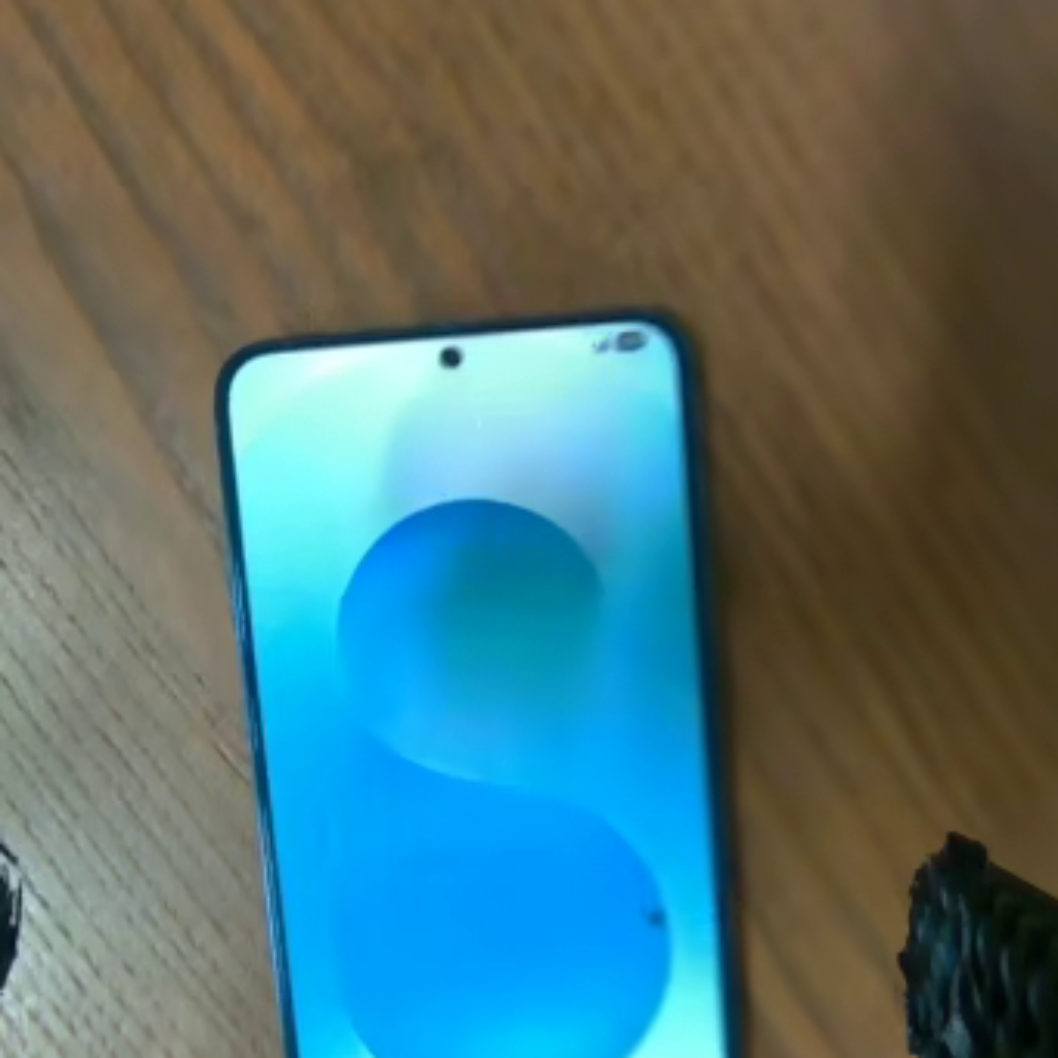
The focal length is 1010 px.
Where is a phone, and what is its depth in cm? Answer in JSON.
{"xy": [457, 460], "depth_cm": 16.4}
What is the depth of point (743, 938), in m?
0.18
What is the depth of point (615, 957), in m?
0.17
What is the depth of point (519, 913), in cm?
16.7
